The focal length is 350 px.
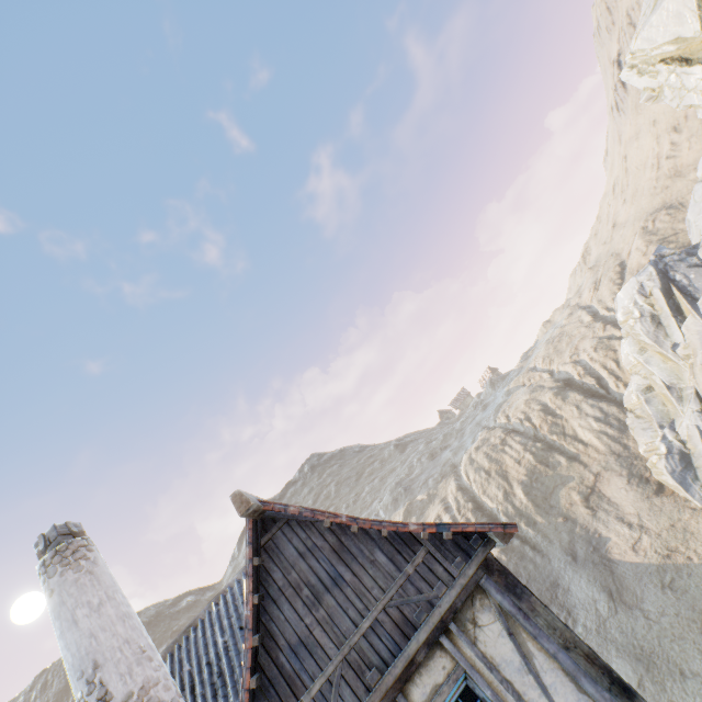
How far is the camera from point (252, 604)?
15.7 feet

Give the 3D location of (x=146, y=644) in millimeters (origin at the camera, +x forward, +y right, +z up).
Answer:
(4969, -2896, -4154)

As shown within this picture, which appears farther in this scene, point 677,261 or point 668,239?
point 668,239

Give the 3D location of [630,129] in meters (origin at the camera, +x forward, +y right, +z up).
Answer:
(53.75, 42.75, 33.85)

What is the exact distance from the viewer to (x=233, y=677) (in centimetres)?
601

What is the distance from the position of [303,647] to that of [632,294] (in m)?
33.1

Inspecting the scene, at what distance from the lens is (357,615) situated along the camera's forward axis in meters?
4.84

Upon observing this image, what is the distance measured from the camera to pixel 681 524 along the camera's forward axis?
20641 millimetres

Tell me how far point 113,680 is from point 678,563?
27.1 metres

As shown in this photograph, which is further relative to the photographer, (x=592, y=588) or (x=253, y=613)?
(x=592, y=588)

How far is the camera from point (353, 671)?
4.55m

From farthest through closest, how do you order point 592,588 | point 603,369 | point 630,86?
1. point 630,86
2. point 603,369
3. point 592,588

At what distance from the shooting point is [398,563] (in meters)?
5.09

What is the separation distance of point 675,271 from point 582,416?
14872mm

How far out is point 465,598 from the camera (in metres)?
4.90

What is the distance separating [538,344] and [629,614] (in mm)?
51195

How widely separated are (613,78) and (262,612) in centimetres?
8475

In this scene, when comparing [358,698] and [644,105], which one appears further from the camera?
[644,105]

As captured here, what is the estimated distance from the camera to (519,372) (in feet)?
204

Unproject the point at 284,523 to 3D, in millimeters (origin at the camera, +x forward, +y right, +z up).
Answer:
(5484, -1037, -2699)

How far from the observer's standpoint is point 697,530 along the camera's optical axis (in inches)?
777

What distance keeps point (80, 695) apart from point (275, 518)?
3.04 m

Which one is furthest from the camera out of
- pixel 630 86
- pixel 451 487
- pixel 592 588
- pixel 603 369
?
pixel 630 86
